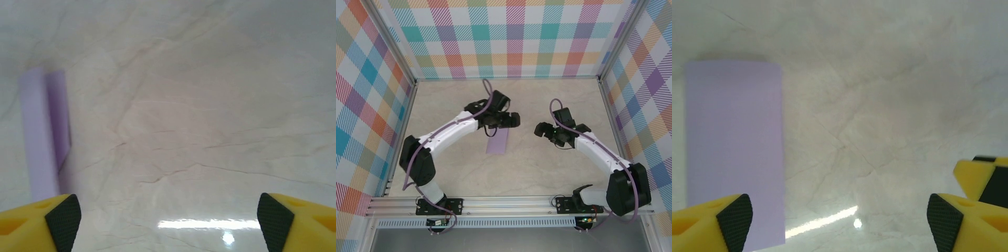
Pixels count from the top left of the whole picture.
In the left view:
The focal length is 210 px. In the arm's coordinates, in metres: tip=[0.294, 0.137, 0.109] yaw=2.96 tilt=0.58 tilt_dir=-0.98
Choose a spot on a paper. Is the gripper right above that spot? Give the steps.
Paper: pixel (44, 131)
Spot straight below the gripper: (215, 160)
Error right in the picture: about -0.232 m
Error up in the picture: about 0.022 m
Picture right, in the arm's axes = (cos(yaw), sin(yaw)) = (cos(2.96), sin(2.96)) = (-0.984, 0.181)
Picture up, in the arm's axes = (-sin(yaw), cos(yaw)) = (-0.181, -0.984)
Move = error right * picture right + error up * picture up = -0.232 * (-0.984, 0.181) + 0.022 * (-0.181, -0.984) = (0.224, -0.064) m
New position = tip + move = (0.294, 0.137) + (0.224, -0.064) = (0.518, 0.073) m
Distance to move = sqrt(0.224^2 + (-0.064)^2) = 0.233 m
Lined up (within 0.02 m)? 0.233 >= 0.02, so no
